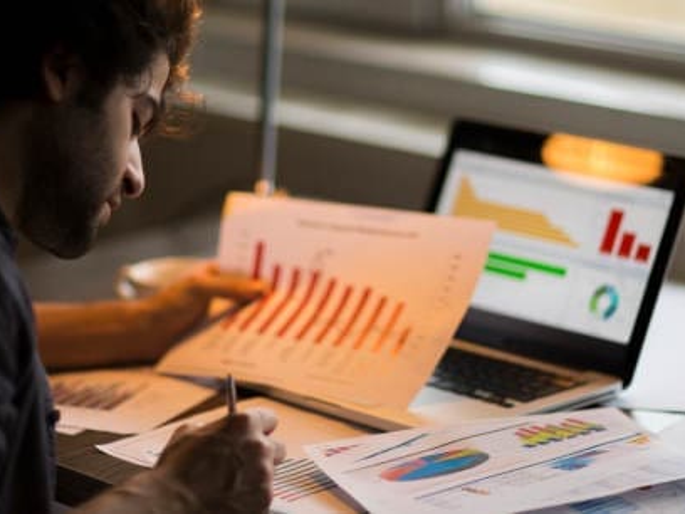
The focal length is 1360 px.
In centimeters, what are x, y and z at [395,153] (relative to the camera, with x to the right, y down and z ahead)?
(9, -17, 221)

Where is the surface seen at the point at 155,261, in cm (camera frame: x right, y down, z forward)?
(-25, 1, 184)

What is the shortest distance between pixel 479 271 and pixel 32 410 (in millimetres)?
549

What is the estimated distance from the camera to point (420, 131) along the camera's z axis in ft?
7.51

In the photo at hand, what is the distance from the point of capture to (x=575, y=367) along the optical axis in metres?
1.52

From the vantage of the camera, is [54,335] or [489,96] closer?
[54,335]

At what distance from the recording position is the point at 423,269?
5.00 ft

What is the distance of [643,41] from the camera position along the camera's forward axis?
229 cm

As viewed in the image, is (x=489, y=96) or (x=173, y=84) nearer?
(x=173, y=84)

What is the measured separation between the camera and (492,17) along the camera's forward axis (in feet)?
8.06

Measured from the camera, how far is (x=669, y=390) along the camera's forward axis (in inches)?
59.1

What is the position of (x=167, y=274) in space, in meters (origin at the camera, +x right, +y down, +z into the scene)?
(-0.23, 0.02, 1.77)

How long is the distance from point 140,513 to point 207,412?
1.17 feet

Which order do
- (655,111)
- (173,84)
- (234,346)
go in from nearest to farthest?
(173,84)
(234,346)
(655,111)

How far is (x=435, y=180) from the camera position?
1673 millimetres

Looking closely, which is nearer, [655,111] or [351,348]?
[351,348]

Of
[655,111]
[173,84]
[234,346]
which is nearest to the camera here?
[173,84]

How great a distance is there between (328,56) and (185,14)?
1.22 m

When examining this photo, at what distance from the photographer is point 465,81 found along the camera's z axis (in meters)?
2.23

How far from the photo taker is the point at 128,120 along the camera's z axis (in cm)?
119

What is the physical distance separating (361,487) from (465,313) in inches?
12.7

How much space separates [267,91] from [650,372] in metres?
0.65

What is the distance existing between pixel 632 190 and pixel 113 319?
62 cm
